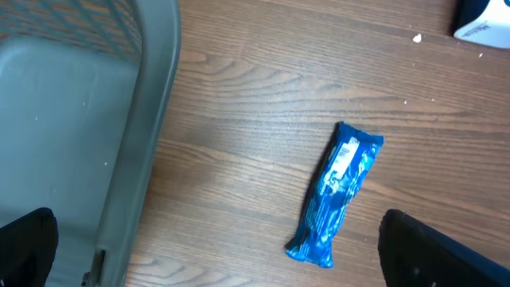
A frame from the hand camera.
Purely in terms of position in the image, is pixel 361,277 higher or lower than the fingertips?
Lower

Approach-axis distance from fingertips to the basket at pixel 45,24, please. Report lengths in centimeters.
27.1 centimeters

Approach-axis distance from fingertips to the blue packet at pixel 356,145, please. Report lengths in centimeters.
26.0 centimeters

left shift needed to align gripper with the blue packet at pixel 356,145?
No

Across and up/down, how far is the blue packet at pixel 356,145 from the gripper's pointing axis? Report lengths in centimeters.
Right: 18.0 centimeters, then down: 12.9 centimeters

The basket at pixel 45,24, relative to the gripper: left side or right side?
Left

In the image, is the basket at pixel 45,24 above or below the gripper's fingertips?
Above

